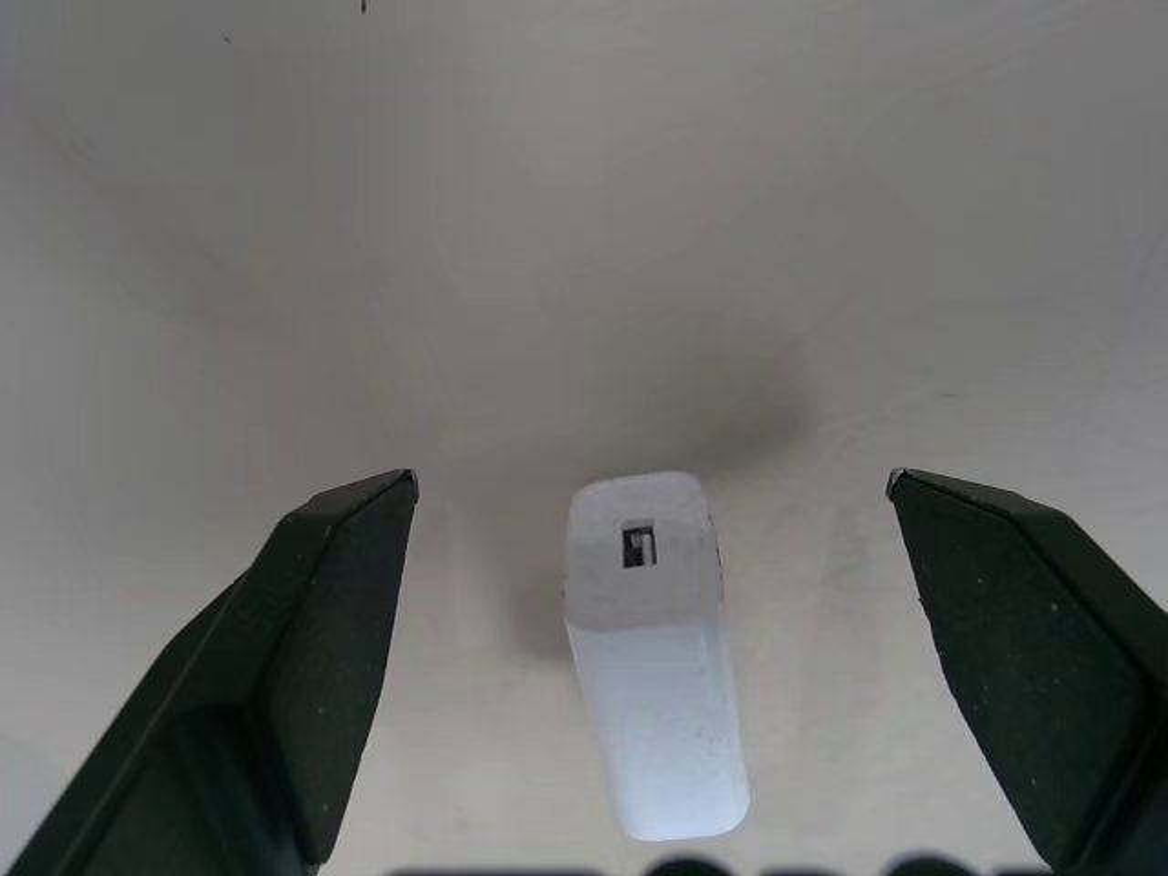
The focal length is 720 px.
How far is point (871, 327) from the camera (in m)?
0.111
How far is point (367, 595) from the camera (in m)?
0.083
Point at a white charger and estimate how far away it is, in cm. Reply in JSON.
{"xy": [643, 592], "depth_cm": 10.1}
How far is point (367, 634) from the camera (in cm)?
8.2
